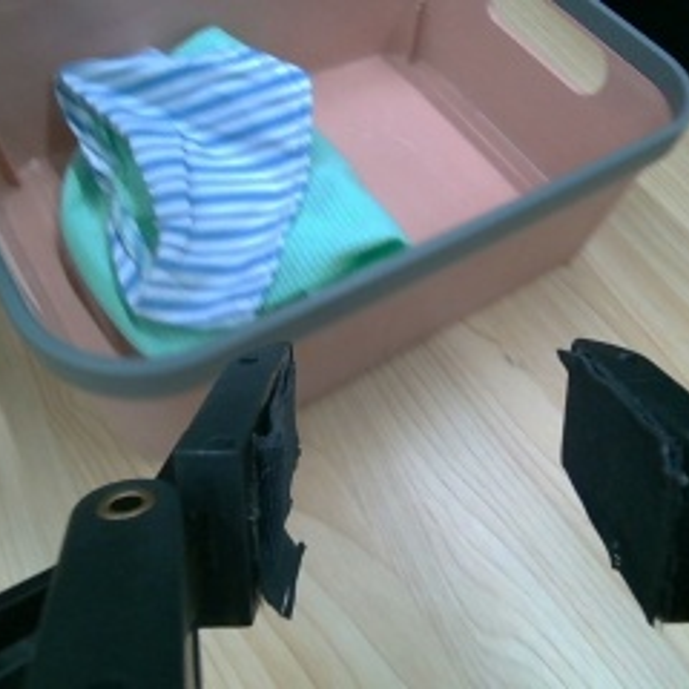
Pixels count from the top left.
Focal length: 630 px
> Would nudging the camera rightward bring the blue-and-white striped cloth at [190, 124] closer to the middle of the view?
no
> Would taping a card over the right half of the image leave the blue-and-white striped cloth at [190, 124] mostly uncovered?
yes
